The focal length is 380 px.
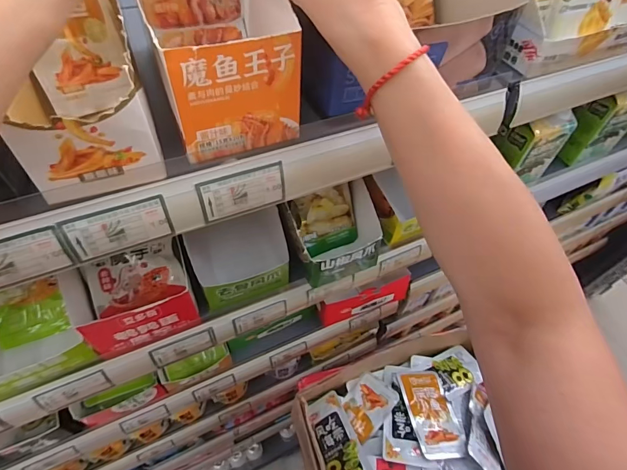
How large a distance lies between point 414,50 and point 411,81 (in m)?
0.015

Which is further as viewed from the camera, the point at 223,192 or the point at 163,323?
the point at 163,323

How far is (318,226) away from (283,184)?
5.95 inches

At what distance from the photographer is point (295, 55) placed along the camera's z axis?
22.8 centimetres

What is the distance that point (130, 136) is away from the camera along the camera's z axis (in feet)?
0.707

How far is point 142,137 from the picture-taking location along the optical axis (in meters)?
0.219

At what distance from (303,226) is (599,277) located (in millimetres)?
1519

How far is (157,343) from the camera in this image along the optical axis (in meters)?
0.383

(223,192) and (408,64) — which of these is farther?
(223,192)

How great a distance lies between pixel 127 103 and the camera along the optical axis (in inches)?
7.80

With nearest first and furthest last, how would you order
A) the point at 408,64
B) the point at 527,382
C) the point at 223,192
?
the point at 408,64, the point at 527,382, the point at 223,192

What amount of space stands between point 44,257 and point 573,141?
664 millimetres

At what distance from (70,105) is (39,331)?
0.240 meters

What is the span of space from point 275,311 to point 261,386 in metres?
0.378

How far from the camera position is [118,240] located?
250mm

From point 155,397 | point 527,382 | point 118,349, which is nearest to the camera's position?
point 527,382

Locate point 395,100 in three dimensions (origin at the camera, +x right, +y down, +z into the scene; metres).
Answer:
(0.044, -0.073, 0.204)

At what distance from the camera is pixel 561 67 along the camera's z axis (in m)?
0.345

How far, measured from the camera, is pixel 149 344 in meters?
0.376

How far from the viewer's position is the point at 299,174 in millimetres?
285

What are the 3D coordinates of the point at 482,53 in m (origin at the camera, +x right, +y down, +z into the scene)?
(0.132, -0.142, 0.295)

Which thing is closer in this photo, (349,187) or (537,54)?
(537,54)

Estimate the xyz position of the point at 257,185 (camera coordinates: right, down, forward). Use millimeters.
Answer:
(-41, -36, 273)
